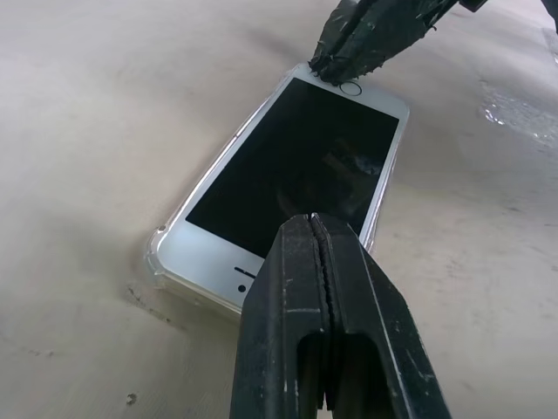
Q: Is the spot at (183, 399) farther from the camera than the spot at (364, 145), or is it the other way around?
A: the spot at (364, 145)
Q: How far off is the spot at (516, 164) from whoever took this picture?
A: 172 mm
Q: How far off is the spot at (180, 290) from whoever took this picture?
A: 97 mm
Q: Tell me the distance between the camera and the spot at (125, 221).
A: 107 mm
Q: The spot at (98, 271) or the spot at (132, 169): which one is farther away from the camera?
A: the spot at (132, 169)
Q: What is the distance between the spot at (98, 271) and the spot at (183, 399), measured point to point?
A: 42 mm
